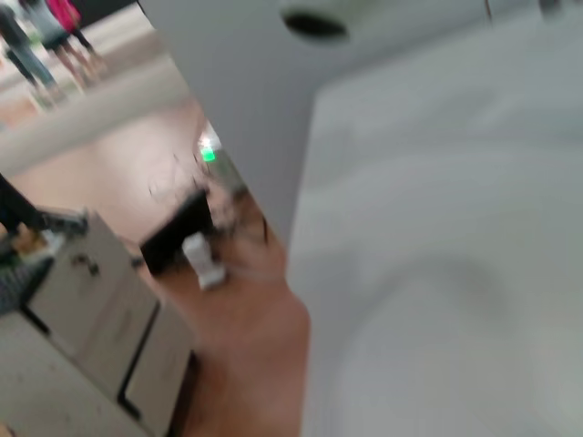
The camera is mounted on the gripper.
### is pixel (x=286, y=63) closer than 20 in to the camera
Nope

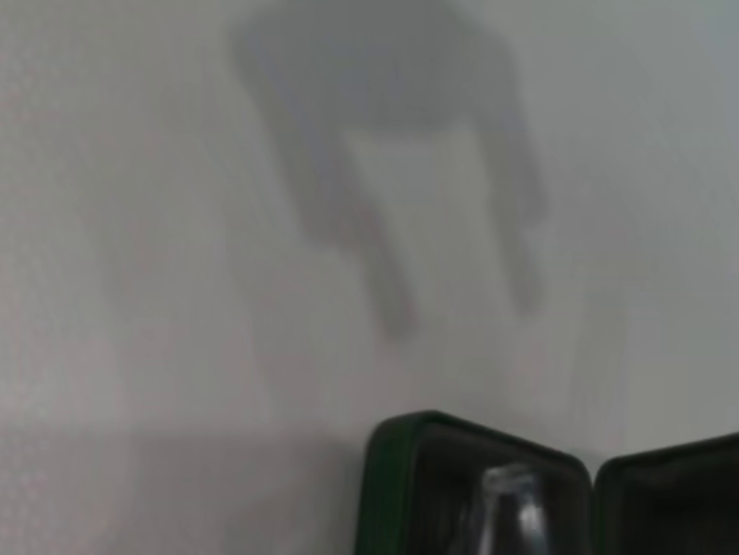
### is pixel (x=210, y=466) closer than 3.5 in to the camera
Nope

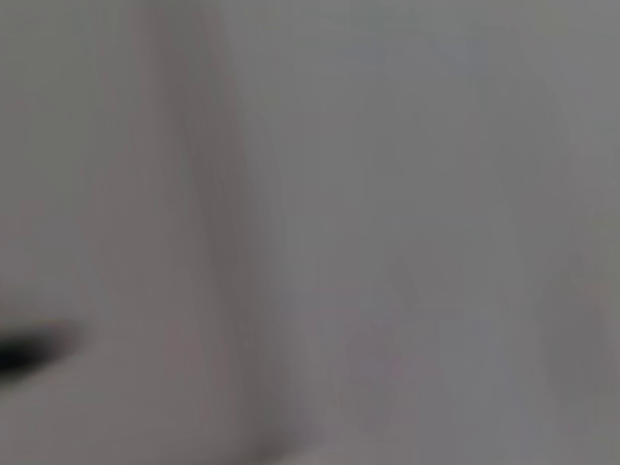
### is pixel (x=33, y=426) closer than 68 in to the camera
Yep

